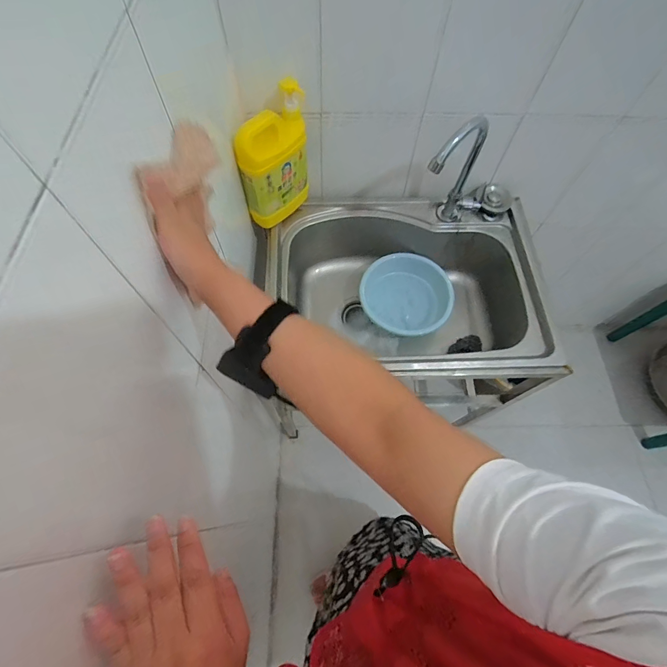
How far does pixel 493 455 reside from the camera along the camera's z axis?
0.902ft

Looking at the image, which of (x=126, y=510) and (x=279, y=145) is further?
(x=279, y=145)

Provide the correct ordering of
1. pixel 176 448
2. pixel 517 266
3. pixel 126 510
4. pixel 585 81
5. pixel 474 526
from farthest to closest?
pixel 585 81, pixel 517 266, pixel 176 448, pixel 126 510, pixel 474 526

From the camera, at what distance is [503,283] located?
0.857 m

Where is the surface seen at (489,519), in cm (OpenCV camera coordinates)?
(9.5, 11.3, 22.2)

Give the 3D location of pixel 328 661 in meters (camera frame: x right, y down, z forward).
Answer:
(-0.007, 0.404, 0.449)

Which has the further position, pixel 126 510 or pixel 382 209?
pixel 382 209

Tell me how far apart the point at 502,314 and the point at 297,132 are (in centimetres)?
59.3

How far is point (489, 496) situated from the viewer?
22.6cm

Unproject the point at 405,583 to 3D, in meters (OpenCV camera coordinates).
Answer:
(0.091, 0.315, 0.459)

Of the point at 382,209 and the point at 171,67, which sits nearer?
the point at 171,67

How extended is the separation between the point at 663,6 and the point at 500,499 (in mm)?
1006

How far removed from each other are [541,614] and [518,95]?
32.80 inches

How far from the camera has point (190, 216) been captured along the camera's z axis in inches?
14.56

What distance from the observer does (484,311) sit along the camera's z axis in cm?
90.2

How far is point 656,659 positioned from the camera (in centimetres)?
14.5

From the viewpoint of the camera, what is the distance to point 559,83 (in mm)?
982

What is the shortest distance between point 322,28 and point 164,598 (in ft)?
2.516

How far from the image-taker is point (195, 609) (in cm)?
26.9

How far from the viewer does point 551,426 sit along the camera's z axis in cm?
147.4

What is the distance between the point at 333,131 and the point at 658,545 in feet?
2.576

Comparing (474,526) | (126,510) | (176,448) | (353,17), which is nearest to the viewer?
(474,526)

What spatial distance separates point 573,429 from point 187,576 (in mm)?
1573
